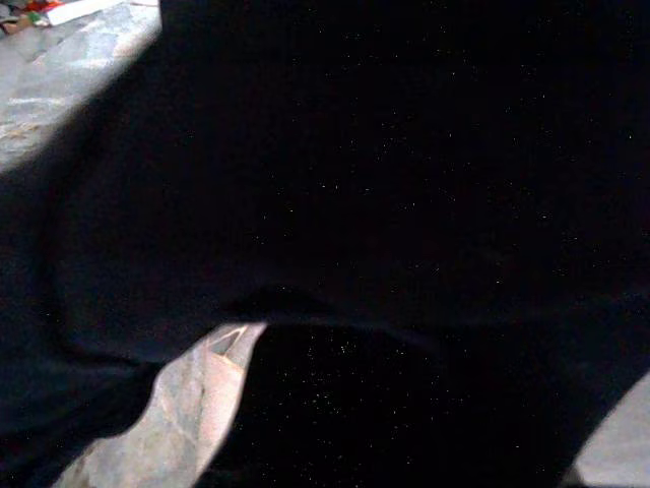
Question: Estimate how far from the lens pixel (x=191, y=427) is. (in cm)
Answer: It's about 74.4 cm away.

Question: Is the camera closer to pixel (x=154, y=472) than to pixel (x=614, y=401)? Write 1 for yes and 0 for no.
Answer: 0

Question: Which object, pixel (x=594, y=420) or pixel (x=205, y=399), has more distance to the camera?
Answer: Pixel (x=205, y=399) is deeper.

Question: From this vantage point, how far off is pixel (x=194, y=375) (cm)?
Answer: About 79.4 cm.

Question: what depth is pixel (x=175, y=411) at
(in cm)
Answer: About 75.8 cm from the camera.

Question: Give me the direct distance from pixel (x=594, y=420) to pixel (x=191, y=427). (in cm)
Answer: Somewhere around 79.3 cm.

